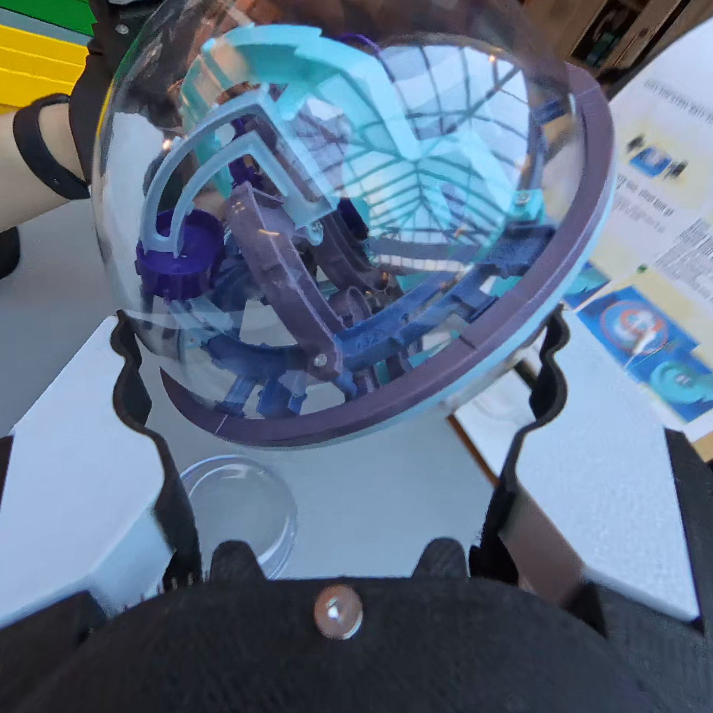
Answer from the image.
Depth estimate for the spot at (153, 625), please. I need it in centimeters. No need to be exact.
Approximately 5 centimeters.
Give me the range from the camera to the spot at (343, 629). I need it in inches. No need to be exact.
Approximately 2 inches.
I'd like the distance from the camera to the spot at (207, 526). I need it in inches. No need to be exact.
Approximately 13 inches.
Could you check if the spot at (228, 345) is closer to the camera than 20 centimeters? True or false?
True.
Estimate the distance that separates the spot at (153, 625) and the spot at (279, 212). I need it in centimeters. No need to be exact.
Approximately 8 centimeters.
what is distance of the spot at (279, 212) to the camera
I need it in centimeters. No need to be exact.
Approximately 9 centimeters.
